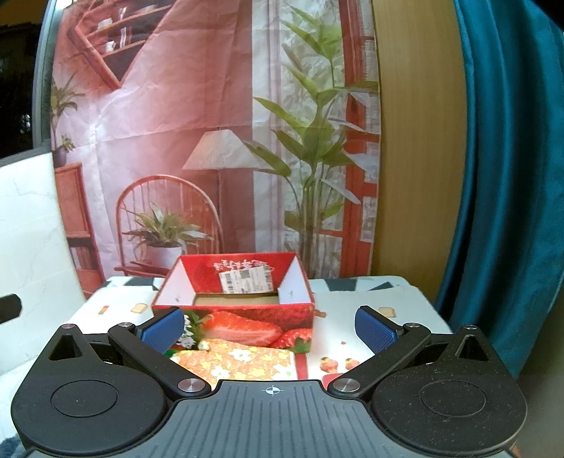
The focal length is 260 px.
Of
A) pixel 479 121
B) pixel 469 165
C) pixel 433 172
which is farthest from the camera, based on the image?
pixel 433 172

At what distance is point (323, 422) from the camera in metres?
0.04

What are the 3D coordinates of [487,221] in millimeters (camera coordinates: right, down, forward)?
(597, -70, 539)

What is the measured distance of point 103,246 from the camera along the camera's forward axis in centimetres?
93.0

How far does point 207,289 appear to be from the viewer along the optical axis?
2.290 ft

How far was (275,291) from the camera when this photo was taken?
0.71 metres

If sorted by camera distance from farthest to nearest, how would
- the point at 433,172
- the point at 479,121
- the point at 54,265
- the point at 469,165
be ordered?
the point at 54,265
the point at 433,172
the point at 469,165
the point at 479,121

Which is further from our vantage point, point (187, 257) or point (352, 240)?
point (352, 240)

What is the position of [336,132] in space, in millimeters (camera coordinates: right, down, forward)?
(208, -361, 760)

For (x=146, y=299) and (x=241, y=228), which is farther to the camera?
(x=241, y=228)

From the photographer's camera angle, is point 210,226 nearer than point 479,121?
No

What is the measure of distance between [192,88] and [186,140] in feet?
0.59

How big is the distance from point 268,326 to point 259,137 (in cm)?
58.1

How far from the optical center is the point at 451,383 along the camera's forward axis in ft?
0.16

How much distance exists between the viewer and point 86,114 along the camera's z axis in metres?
0.73

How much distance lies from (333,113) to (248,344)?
0.70 m

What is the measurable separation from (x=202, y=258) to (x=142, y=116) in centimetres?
55.2

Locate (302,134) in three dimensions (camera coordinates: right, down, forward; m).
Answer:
(0.098, -0.352, 0.769)

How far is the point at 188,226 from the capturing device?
0.89 metres

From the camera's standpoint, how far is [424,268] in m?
0.84

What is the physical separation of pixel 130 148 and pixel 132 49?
1.280 ft

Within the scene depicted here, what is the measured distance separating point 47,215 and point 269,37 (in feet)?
3.98

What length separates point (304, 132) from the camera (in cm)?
76.7
